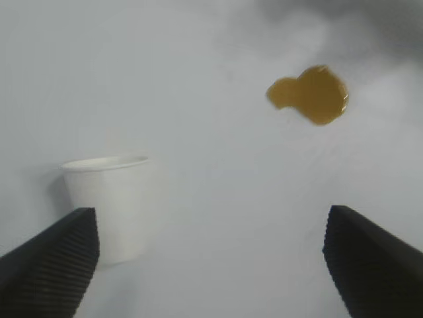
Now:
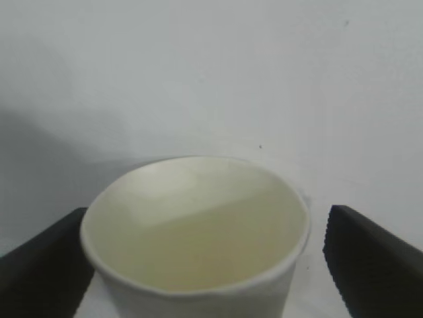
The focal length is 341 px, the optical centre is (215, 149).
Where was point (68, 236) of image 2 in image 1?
on the gripper
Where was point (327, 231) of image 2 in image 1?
on the gripper
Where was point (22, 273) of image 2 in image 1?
on the gripper
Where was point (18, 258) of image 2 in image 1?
on the gripper
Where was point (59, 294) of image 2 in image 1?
on the gripper
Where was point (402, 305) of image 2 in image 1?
on the gripper
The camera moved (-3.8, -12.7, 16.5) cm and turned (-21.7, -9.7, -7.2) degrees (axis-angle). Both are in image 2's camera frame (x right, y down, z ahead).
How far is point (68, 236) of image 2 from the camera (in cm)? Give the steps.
Match in image 1: it moves with the camera, so can't triangulate
Depth by eye ≈ 10.1 cm
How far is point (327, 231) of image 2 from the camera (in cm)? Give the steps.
Match in image 1: it moves with the camera, so can't triangulate
Depth by eye ≈ 12.3 cm
